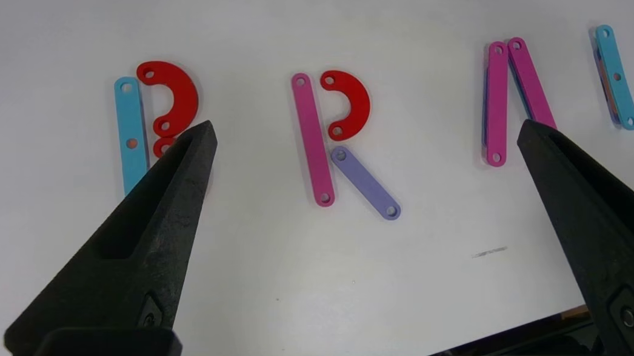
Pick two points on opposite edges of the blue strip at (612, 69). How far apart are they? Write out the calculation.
Physical span ≈ 11.8 cm
Edges: (600, 26), (630, 129)
Span in pixels = sqrt((630 - 600)^2 + (129 - 26)^2) = 107 px
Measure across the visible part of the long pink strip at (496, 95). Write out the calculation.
Physical span ≈ 13.0 cm
Edges: (495, 166), (497, 42)
Span in pixels = sqrt((497 - 495)^2 + (166 - 42)^2) = 124 px
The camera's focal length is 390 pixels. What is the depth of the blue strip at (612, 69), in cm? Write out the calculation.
Depth = focal length * physical span / span in pixels = 390 * 11.8 / 107 = 43.0 cm
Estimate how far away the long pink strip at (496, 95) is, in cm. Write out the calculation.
Depth = focal length * physical span / span in pixels = 390 * 13.0 / 124 = 40.9 cm
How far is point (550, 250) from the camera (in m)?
0.388
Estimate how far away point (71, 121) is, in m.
0.346
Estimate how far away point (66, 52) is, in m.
0.355
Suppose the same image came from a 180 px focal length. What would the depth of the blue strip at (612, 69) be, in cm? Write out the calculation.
Depth = focal length * physical span / span in pixels = 180 * 11.8 / 107 = 19.9 cm
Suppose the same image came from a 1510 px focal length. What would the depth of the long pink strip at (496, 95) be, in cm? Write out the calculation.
Depth = focal length * physical span / span in pixels = 1510 * 13.0 / 124 = 158.3 cm
